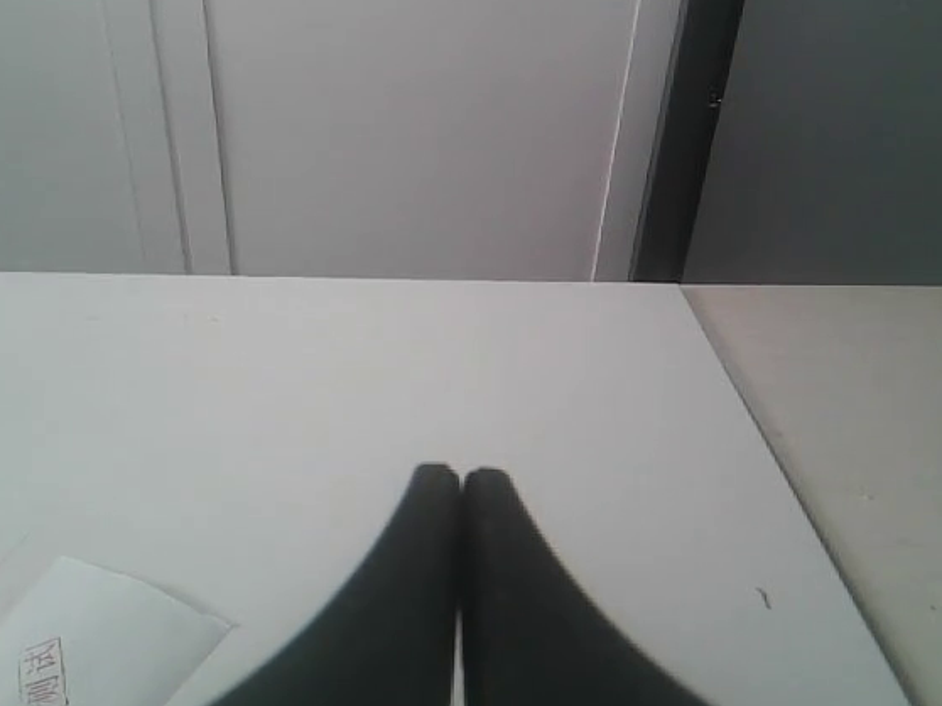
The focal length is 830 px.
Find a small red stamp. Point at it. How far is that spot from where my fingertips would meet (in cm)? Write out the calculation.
Where the fingertips would meet: pixel (472, 537), depth ~ 12.0 cm
Small red stamp: pixel (43, 678), depth ~ 40.7 cm
Ahead = object depth - fingertip depth = 40.7 - 12.0 = 28.7 cm
Right of the fingertips ~ -20.4 cm
Down from the fingertips ~ 14.8 cm
Distance = sqrt(ahead**2 + right**2 + down**2) = sqrt(28.7**2 + (-20.4)**2 + 14.8**2) = 38.2 cm
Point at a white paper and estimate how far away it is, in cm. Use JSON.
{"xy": [95, 651], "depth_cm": 42.0}
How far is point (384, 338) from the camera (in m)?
0.656
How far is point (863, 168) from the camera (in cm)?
84.4
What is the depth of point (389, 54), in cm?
101.6
